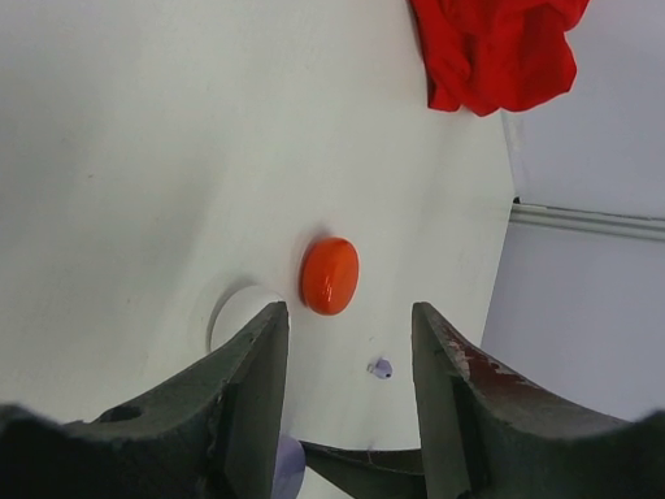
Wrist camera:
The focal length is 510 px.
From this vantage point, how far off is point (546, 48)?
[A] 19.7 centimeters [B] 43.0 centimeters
[B]
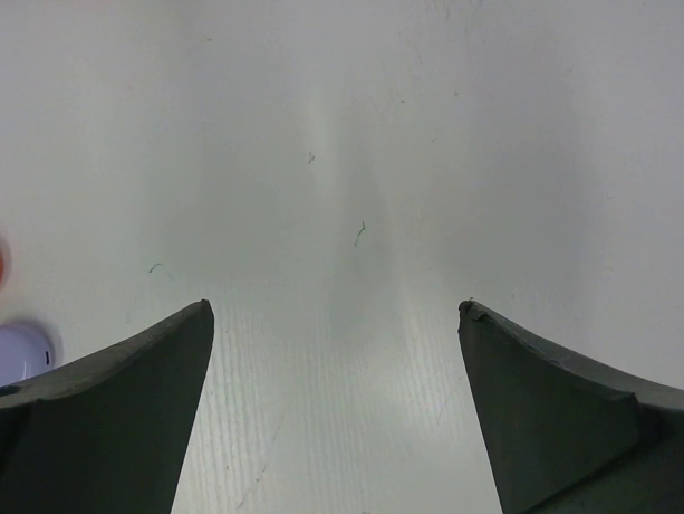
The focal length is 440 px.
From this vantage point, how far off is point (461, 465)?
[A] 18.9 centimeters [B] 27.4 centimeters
[B]
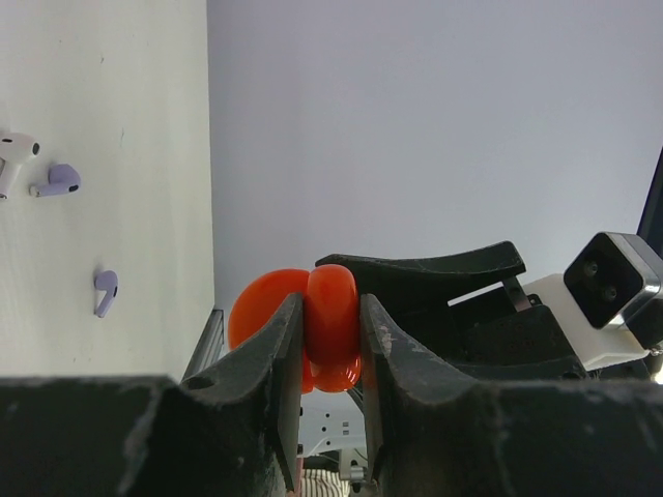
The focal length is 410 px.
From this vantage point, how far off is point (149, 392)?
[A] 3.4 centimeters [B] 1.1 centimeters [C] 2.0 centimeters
[A]
